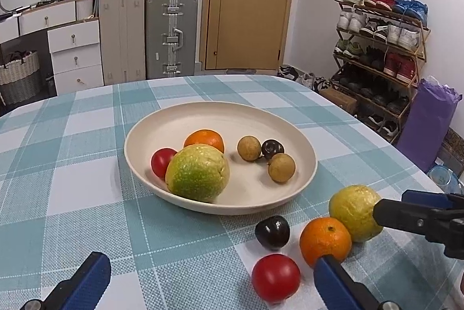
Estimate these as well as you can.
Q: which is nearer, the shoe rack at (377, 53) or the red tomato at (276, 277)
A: red tomato
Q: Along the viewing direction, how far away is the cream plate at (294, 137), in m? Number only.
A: 0.319
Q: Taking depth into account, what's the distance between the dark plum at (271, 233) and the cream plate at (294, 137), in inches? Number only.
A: 6.7
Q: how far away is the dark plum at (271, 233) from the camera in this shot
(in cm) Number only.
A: 20.1
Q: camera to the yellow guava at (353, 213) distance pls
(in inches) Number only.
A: 7.6
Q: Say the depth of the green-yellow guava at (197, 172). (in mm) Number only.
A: 212
